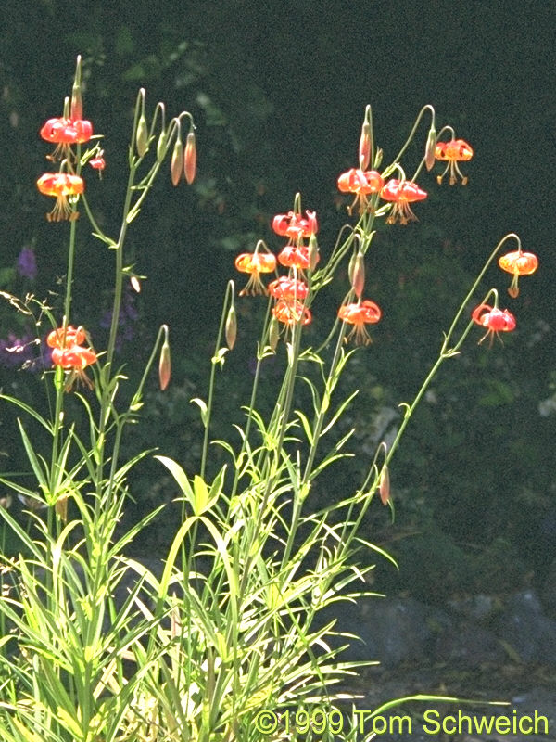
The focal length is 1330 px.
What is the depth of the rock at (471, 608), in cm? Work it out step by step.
Opposite edges: (448, 607), (501, 602)
Actual size ≈ 19.0 cm
Apparent size = sqrt((501 - 448)^2 + (607 - 602)^2) = 53 px
Depth = focal length * actual size / apparent size = 1330 * 19.0 / 53 = 476.8 cm
